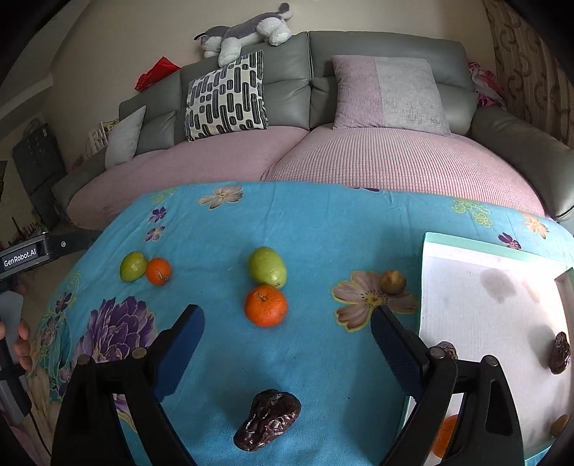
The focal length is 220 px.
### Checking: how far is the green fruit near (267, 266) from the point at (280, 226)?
0.097 m

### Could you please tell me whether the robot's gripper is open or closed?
It is open.

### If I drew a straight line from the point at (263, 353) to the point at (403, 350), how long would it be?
0.133 m

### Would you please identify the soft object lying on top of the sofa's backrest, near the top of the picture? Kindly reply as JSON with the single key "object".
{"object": "grey and white plush toy"}

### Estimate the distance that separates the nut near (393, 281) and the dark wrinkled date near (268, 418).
0.158 m

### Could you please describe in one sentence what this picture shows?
A black two-fingered gripper reaches over a table with a blue floral cloth, on which green and orange fruits, dark wrinkled items and a white tray are laid out, with a grey and pink sofa with cushions behind it.

